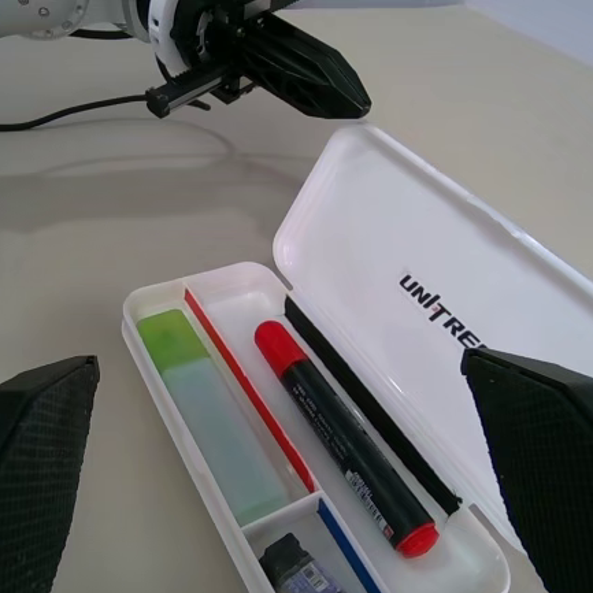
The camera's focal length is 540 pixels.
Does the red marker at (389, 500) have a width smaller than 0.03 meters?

yes

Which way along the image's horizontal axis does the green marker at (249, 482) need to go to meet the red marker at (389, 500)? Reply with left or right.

right

